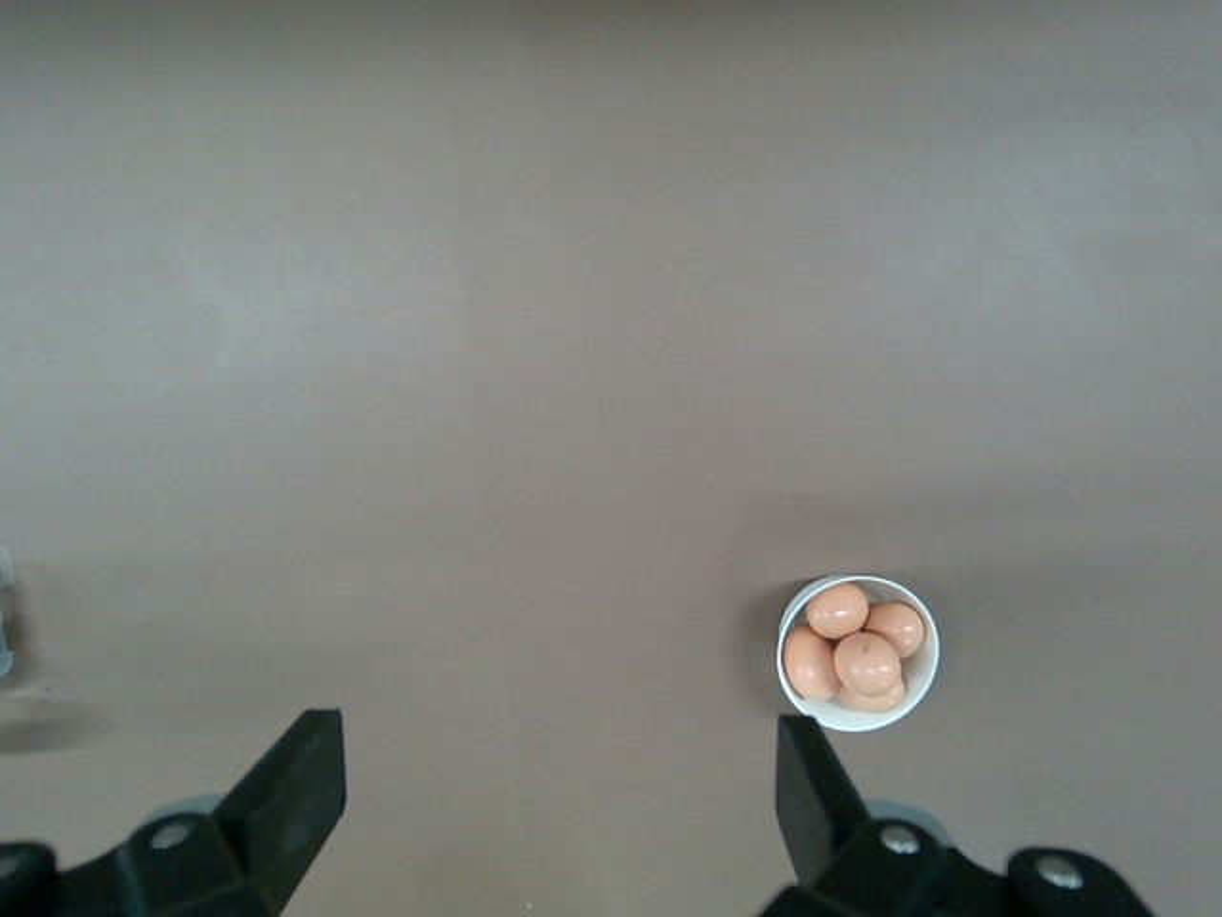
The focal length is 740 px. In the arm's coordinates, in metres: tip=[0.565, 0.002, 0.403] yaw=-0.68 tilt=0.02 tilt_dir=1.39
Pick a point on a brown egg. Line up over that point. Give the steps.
Brown egg: pixel (837, 612)
Where the gripper would land: (600, 486)
Offset right in the picture ≈ 0.169 m
Offset up in the picture ≈ -0.088 m
Picture right, in the arm's axes = (cos(yaw), sin(yaw)) = (cos(-0.68), sin(-0.68)) = (0.778, -0.629)
Picture up, in the arm's axes = (-sin(yaw), cos(yaw)) = (0.629, 0.778)
Move = offset right × picture right + offset up × picture up = 0.169 × (0.778, -0.629) + (-0.088) × (0.629, 0.778) = (0.076, -0.175) m
Goal = tip + move = (0.565, 0.002) + (0.076, -0.175) = (0.641, -0.173) m
Distance to move = √(0.076² + (-0.175)²) = 0.191 m
Lined up to begin with (within 0.02 m)? 0.191 ≥ 0.02, so no
